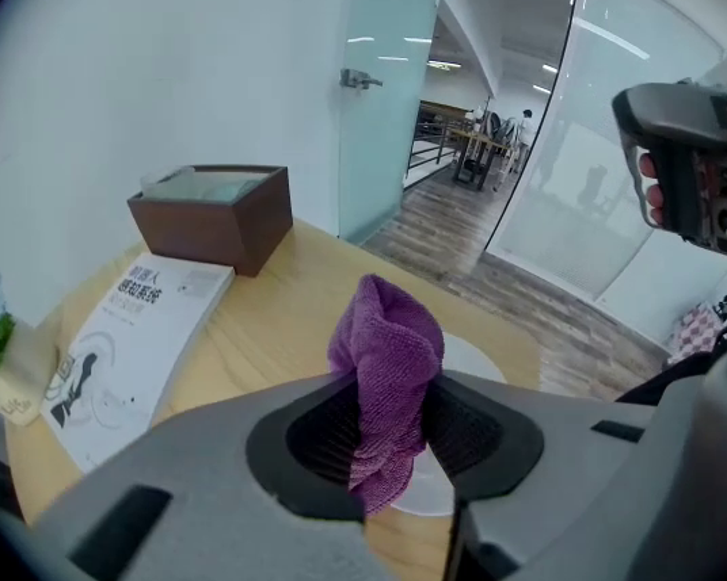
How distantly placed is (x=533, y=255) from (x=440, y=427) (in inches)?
74.48

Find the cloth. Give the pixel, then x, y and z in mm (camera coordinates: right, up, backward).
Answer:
[391, 374], at (11, -34, -81)

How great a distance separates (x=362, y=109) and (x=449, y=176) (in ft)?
8.645

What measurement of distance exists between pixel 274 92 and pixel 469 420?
36.85 inches

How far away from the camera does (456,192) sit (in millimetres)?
2357

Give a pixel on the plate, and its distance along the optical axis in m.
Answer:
[482, 362], 0.179 m

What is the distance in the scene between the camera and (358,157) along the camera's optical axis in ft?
3.154

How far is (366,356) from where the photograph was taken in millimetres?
85

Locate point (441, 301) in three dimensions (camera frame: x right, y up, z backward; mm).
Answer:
(96, -15, -243)

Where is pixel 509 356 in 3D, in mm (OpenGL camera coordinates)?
(160, -79, -193)

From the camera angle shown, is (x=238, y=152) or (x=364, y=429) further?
(x=238, y=152)

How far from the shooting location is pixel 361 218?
4.284 feet

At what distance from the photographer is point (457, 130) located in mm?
2278

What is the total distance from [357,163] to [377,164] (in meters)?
0.231

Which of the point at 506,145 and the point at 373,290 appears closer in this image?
the point at 373,290

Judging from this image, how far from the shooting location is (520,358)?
19.1 centimetres

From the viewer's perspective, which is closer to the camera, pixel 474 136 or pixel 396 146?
pixel 396 146

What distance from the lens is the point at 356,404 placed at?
0.288 feet

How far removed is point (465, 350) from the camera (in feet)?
0.617
